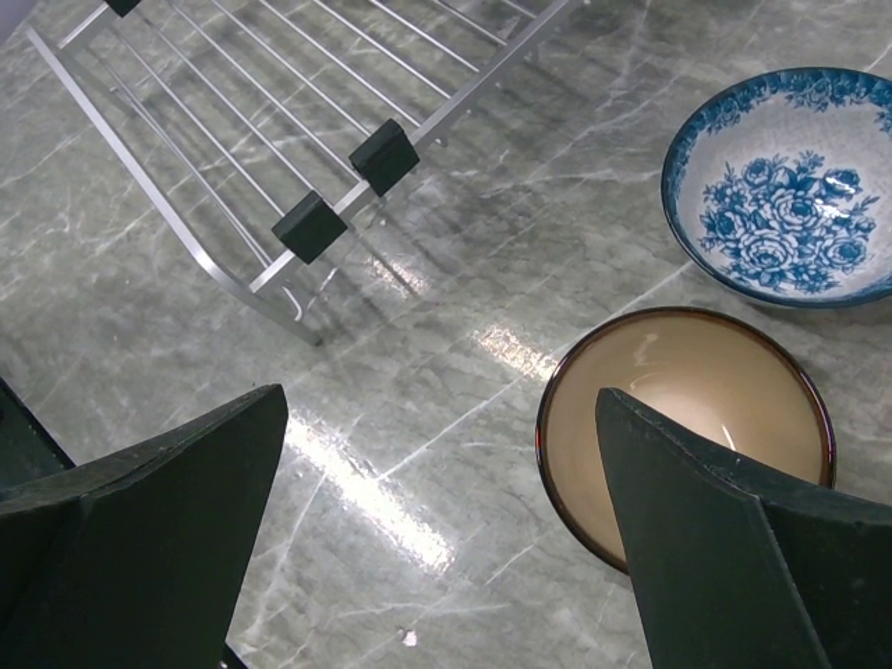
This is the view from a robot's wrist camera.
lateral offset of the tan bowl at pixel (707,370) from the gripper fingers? Right 117 millimeters
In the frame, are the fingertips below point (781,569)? No
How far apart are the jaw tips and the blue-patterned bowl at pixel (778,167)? Around 242 millimeters
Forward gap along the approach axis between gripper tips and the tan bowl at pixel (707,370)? Around 63 millimeters
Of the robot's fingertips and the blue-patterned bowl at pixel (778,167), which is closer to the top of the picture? The blue-patterned bowl at pixel (778,167)
